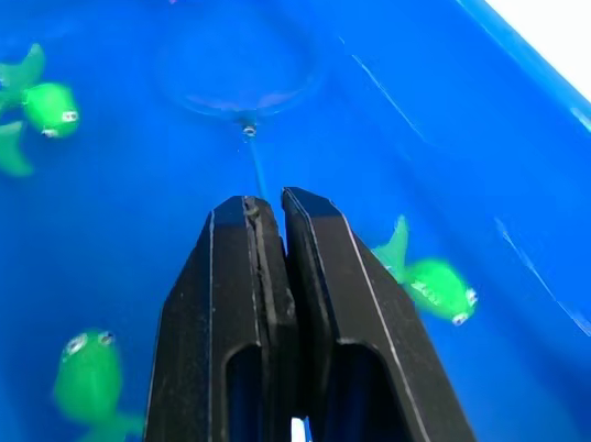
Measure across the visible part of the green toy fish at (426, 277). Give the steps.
Physical span: about 3.4 cm
Endpoints: (390, 240), (466, 319)
Apparent span = sqrt((466 - 390)^2 + (319 - 240)^2) = 110 px
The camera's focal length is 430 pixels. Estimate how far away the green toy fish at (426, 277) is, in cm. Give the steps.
Depth = focal length * physical span / apparent span = 430 * 3.4 / 110 = 13.3 cm
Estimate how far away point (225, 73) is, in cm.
17.1
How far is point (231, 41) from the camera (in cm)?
17.7
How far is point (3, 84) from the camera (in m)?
0.155
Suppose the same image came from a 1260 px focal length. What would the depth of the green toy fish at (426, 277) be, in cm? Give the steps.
Depth = focal length * physical span / apparent span = 1260 * 3.4 / 110 = 38.9 cm
